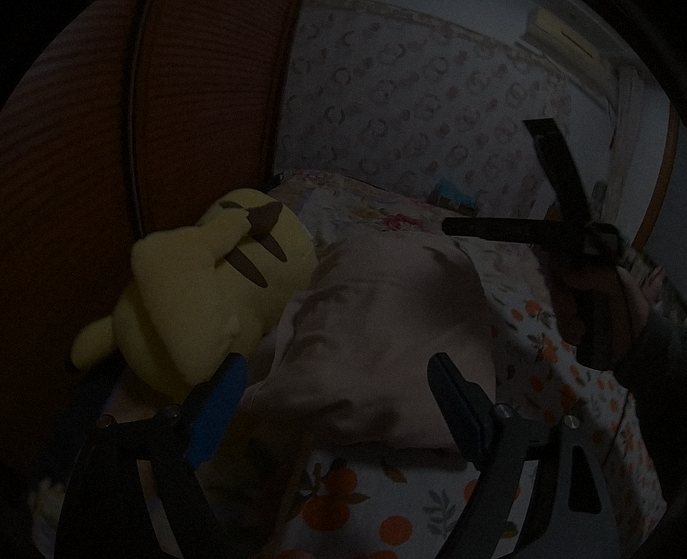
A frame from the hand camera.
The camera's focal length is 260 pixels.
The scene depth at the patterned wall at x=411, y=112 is 151.3 cm.
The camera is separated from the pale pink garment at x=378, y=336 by 16.7 cm.
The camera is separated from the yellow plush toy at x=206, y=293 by 28.6 cm.
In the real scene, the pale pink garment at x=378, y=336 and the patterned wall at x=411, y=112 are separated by 192.0 cm, point to point.
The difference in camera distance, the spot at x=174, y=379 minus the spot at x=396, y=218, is -77.0 cm.
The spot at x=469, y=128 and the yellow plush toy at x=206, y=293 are 200.3 cm apart.
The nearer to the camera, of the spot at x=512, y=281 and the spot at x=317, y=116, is the spot at x=512, y=281.
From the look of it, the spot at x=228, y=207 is 37.7 cm from the camera.
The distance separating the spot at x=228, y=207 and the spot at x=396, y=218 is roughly 80.7 cm.
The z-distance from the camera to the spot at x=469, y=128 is 148.3 cm.
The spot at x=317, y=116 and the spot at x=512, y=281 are 167.7 cm apart.
